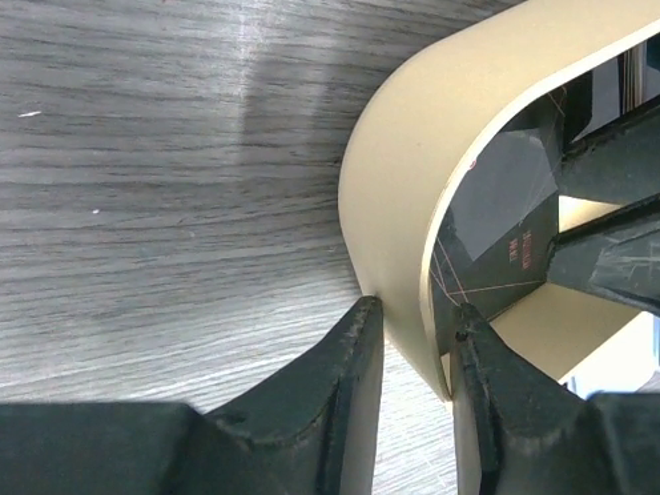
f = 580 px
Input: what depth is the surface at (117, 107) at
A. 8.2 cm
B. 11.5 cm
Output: B
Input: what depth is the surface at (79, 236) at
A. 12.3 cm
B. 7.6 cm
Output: A
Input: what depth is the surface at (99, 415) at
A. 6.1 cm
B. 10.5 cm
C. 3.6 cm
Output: C
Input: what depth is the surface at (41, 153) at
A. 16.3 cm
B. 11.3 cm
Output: B
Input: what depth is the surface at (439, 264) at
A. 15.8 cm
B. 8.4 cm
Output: A
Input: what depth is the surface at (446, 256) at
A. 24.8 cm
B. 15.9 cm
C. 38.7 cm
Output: B
